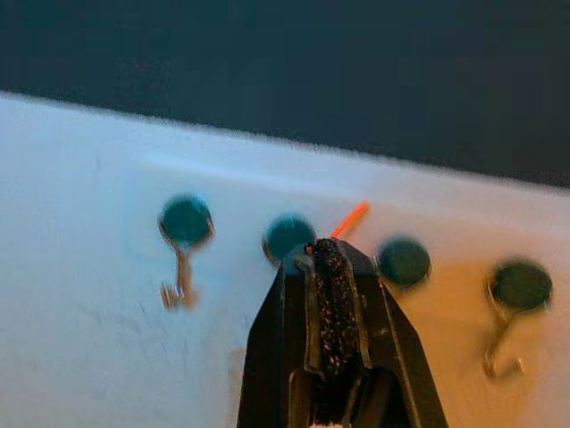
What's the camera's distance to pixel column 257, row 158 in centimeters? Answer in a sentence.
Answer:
Looking through the camera, pixel column 257, row 158 is about 14.4 cm away.
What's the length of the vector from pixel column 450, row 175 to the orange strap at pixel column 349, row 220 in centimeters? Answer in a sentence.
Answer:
The real-world distance between pixel column 450, row 175 and the orange strap at pixel column 349, row 220 is approximately 4.2 cm.
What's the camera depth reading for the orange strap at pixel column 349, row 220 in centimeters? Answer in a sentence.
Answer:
The camera is separated from the orange strap at pixel column 349, row 220 by 13.7 cm.
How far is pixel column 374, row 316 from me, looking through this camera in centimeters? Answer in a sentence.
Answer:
The photo places pixel column 374, row 316 at a depth of 7.5 cm.
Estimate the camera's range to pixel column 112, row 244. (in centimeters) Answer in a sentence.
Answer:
In this image, the depth of pixel column 112, row 244 is roughly 14.6 cm.
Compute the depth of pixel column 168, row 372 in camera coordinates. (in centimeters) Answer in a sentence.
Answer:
Pixel column 168, row 372 sits 14.1 cm from the camera.
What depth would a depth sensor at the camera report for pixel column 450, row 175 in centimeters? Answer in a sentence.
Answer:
Seen from the camera, pixel column 450, row 175 lies at a depth of 13.7 cm.
